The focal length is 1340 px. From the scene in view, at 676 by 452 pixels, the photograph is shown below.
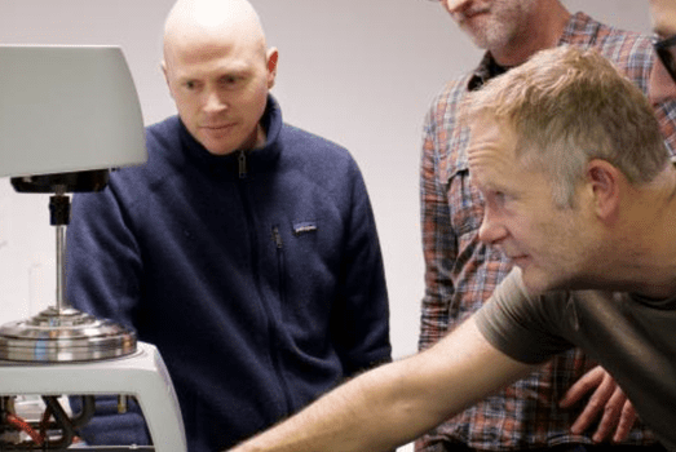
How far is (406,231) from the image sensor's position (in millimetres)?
3331

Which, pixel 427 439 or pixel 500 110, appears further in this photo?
pixel 427 439

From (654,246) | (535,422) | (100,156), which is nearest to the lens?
(100,156)

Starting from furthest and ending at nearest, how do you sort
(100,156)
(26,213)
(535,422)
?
(26,213), (535,422), (100,156)

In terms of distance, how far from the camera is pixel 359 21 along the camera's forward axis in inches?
131

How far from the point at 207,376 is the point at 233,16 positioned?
23.5 inches

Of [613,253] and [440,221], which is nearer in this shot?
[613,253]

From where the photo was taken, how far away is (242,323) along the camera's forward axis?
2223mm

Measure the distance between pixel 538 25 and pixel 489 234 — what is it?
0.73m

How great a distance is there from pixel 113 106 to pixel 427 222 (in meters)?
1.14

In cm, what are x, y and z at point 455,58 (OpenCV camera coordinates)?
(30, -42, 335)

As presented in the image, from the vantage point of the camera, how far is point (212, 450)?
7.24ft

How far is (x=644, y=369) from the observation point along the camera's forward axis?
1700 millimetres

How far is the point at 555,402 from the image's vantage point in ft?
7.19

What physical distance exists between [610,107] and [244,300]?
2.58ft

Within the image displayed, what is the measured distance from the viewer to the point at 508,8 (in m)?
2.29

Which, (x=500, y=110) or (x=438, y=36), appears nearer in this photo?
(x=500, y=110)

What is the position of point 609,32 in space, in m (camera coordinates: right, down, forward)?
(0.47, -0.33, 2.27)

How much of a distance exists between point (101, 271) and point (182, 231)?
0.57 ft

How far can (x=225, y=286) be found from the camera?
7.30 ft

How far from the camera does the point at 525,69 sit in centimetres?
172

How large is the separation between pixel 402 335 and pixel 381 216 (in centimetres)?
30

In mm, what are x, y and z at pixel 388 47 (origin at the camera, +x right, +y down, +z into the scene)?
(125, -446, 3328)
